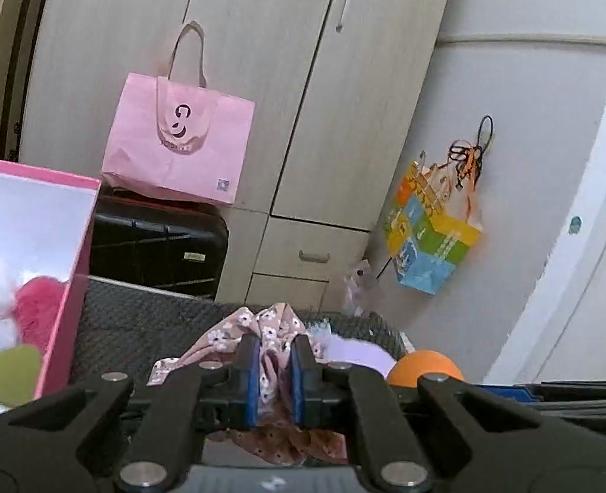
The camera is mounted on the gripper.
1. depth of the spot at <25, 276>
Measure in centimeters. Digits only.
35.8
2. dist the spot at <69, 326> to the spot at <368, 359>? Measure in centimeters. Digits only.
24.1
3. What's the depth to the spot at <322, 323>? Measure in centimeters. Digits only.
46.1
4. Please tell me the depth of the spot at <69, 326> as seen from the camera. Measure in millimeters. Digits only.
241
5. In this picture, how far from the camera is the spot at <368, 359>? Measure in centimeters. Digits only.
37.0
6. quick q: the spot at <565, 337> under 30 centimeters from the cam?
nope
